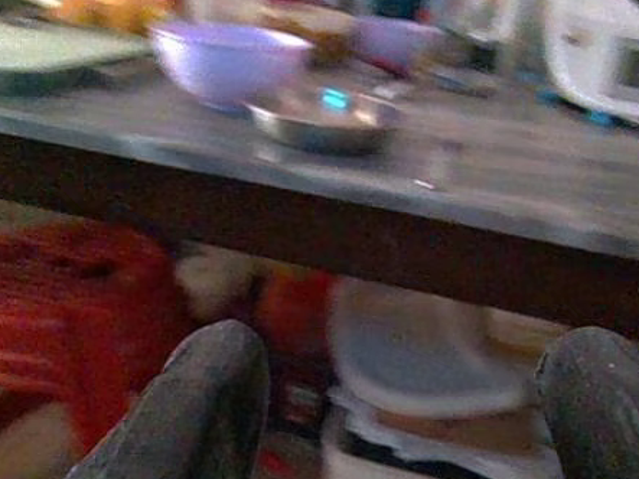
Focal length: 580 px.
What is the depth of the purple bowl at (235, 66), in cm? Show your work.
Actual size ~ 12.7 cm
Endpoints: (161, 64), (305, 69)
Size in the image = sqrt((305 - 161)**2 + (69 - 64)**2) = 144 px
Depth = focal length * actual size / size in the image = 580 * 12.7 / 144 = 51.2 cm
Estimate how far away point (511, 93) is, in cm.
81.4
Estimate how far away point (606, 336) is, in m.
0.093
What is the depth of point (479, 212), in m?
0.406
